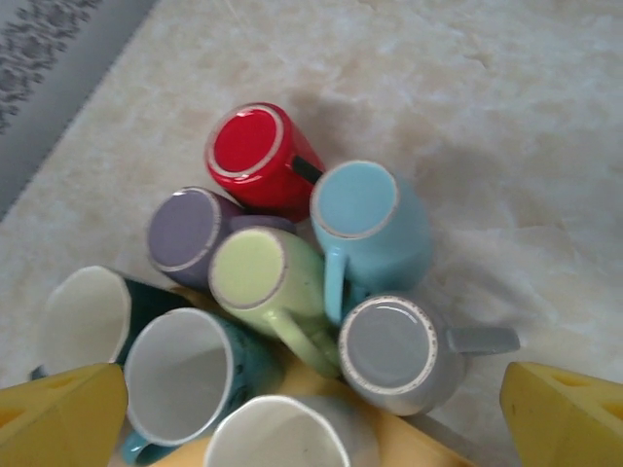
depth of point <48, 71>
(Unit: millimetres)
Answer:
The depth is 569 millimetres.
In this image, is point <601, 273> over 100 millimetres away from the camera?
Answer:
yes
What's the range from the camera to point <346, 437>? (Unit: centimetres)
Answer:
Point <346, 437> sits about 19.6 centimetres away.
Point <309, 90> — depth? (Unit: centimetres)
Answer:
Roughly 42.4 centimetres.
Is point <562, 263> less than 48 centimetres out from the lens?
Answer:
yes
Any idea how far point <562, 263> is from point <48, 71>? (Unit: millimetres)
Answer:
I'd say 703 millimetres.
